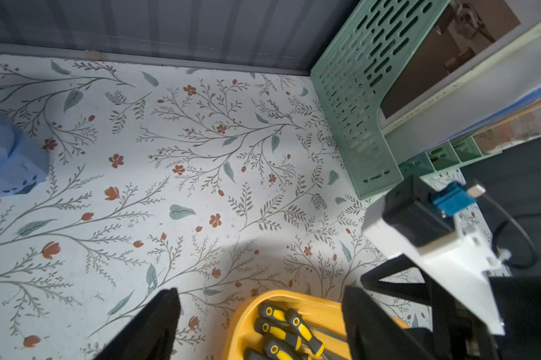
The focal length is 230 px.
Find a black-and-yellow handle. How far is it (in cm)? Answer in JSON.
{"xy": [266, 326], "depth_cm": 26.5}
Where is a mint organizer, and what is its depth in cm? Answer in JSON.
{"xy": [360, 65], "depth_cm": 35.3}
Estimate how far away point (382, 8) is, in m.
0.309
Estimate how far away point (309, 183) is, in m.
0.369
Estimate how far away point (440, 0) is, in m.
0.250
